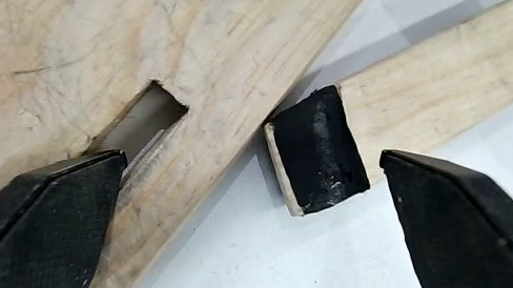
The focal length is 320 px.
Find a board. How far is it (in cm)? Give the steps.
Position in the image: (417, 99)
Opposite edges: (421, 43), (463, 131)
Span in pixels = √((463 - 421)² + (131 - 43)²) = 98 px
True span ≈ 3.5 cm
Depth = focal length × true span / span in pixels = 320 × 3.5 / 98 = 11.4 cm
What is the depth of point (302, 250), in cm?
12.0
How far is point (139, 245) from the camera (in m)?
0.10
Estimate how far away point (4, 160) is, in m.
0.09
